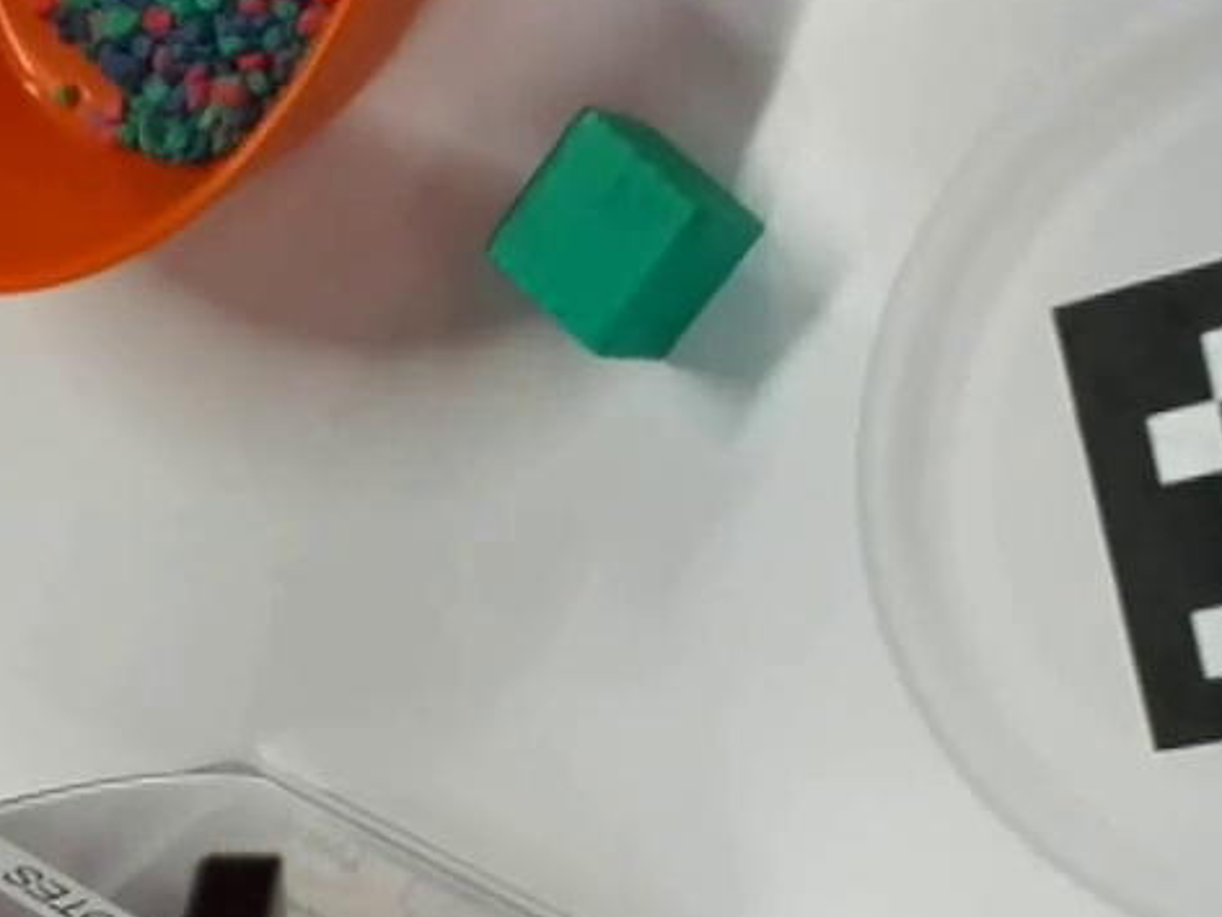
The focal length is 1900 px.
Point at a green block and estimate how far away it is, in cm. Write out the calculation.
Location: (622, 239)
Edge pixels: (536, 172), (706, 308)
Span in the image = √((706 - 536)² + (308 - 172)²) = 218 px
Actual span ≈ 3.7 cm
Distance from the camera = focal length · actual span / span in the image = 1900 · 3.7 / 218 = 32.2 cm
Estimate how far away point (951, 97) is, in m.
0.31
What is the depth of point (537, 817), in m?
0.36
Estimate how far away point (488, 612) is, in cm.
36.4
